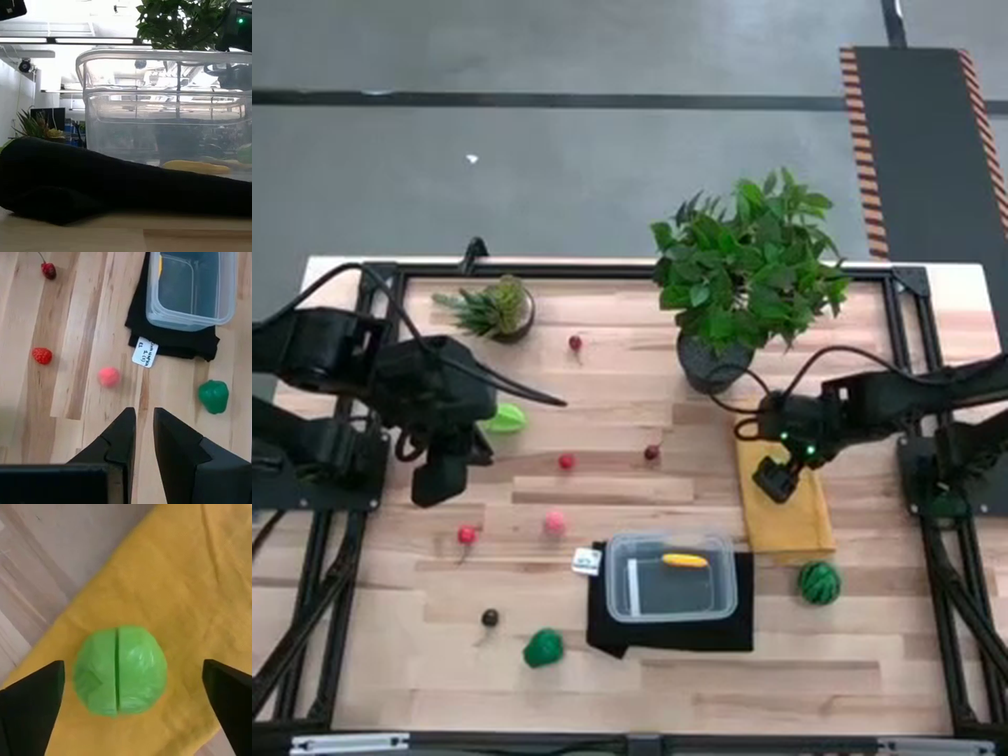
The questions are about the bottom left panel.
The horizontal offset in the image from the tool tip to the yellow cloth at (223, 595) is 2.0 inches right.
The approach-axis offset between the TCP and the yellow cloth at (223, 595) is 1.2 inches.
